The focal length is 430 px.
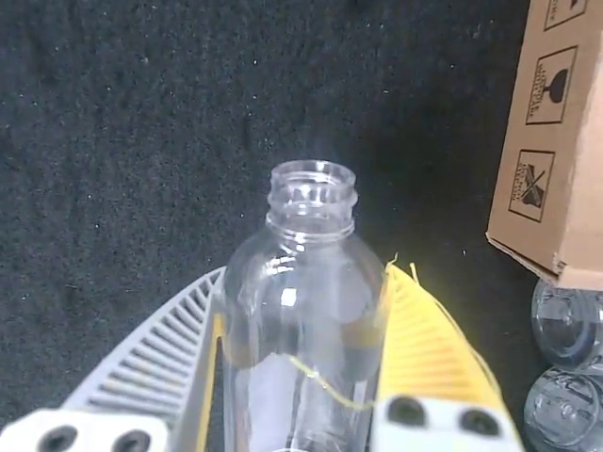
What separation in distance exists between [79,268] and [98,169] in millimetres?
43

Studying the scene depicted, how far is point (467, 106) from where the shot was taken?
0.540 feet

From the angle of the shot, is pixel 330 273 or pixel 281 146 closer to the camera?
pixel 330 273

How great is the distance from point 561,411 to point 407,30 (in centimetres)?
15.7

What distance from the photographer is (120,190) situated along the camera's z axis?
0.172 m

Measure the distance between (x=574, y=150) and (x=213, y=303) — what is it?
0.109m

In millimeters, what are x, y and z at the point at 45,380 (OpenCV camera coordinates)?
(-109, 72, 191)

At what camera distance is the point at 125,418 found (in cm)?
7.5

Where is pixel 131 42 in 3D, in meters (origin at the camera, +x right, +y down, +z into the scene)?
(-0.059, -0.066, 0.160)

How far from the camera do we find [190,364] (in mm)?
91

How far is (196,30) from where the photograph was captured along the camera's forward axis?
15.9 centimetres

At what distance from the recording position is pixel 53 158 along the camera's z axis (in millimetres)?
170

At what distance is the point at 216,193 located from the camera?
0.565 feet

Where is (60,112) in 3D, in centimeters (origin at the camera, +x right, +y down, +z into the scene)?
(-8.8, -4.1, 16.6)

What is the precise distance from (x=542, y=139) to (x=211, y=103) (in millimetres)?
116

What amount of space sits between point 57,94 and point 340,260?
0.131 meters

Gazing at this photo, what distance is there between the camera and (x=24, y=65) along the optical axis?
6.40 inches

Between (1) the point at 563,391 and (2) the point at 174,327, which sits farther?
(1) the point at 563,391

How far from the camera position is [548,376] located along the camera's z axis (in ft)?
0.578

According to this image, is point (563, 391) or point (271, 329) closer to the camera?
point (271, 329)

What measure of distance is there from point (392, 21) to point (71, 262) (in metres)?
0.159
